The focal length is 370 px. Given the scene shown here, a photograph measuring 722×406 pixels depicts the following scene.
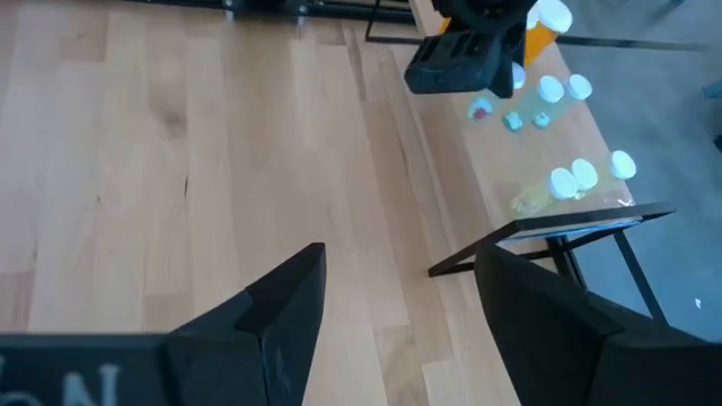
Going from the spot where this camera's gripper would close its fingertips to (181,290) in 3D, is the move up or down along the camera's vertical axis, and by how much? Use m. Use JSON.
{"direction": "down", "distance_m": 0.075}

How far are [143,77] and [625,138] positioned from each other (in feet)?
7.955

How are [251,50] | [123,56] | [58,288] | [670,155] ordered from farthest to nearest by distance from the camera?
[670,155]
[251,50]
[123,56]
[58,288]

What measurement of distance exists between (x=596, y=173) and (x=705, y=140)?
278.8 cm

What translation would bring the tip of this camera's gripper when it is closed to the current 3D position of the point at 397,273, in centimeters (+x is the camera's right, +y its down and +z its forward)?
(3.6, 7.2, 34.9)

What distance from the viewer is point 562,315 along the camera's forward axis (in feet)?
0.216

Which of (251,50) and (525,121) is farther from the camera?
(251,50)

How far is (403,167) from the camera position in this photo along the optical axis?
20.59 inches

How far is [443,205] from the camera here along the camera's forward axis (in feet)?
1.697

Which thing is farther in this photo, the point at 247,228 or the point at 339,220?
the point at 339,220

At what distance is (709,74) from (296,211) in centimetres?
346.4

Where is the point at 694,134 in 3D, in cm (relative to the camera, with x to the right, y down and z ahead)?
(209.9, -42.2, 226.0)

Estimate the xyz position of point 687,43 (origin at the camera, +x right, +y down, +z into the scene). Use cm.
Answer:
(243.8, -118.1, 268.4)

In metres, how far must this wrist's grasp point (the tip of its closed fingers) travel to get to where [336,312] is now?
0.331

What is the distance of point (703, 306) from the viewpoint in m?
1.744

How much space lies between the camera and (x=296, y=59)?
0.547 meters

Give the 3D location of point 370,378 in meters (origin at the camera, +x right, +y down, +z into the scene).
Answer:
(0.011, 0.196, 0.402)

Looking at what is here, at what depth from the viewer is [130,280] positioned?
0.374 meters

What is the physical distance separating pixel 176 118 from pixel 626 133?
2.431m

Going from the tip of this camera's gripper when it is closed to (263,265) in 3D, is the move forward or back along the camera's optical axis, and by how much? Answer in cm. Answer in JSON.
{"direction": "forward", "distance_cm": 30.7}

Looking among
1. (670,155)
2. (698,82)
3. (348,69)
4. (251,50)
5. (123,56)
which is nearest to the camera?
(123,56)

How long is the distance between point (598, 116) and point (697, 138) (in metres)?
0.767

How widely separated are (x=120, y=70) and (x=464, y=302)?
1.750ft

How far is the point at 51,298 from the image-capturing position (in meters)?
0.350

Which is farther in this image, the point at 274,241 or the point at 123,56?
the point at 123,56

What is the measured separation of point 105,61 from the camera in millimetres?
461

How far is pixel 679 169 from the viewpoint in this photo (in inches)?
82.39
